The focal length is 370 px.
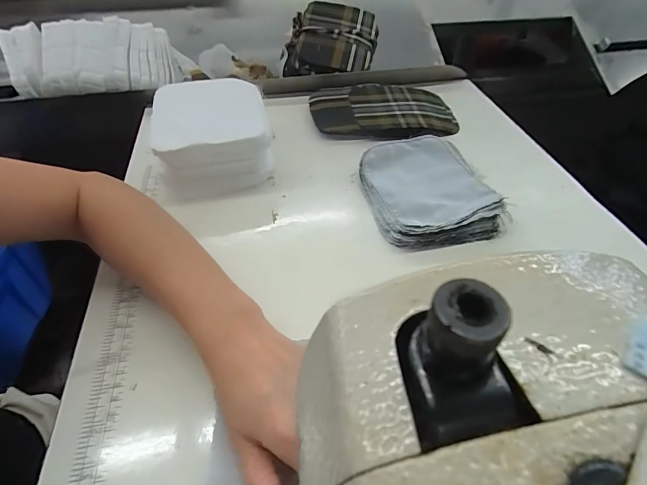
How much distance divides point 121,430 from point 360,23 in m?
0.697

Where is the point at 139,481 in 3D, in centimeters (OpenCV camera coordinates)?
(-11.5, 14.9, 23.4)

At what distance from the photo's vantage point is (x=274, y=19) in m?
0.847

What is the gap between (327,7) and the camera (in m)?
0.679

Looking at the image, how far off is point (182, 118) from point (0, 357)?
0.546 metres

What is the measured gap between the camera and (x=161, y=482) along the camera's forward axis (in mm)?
233

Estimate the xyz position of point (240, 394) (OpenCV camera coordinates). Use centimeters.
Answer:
(-5.0, 9.2, 22.4)

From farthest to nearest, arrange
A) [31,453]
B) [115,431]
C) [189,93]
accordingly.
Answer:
[189,93]
[31,453]
[115,431]

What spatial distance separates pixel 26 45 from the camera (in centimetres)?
54.3

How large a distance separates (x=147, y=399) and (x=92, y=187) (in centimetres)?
17.8

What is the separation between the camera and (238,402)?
0.731 feet

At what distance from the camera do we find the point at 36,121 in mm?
551

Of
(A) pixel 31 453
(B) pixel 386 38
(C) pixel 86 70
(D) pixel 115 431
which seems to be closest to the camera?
(D) pixel 115 431

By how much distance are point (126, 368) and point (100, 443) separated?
5.2 centimetres

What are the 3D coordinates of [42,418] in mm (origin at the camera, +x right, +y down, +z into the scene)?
(-305, 191, 406)

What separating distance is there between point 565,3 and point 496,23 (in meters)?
0.161

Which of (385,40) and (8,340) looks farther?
(385,40)

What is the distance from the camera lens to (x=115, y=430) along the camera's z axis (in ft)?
0.832

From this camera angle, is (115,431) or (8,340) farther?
(8,340)

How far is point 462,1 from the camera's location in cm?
98.3

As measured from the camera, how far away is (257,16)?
2.802 ft

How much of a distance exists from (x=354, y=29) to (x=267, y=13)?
32.1 cm

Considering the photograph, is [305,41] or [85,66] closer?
[85,66]
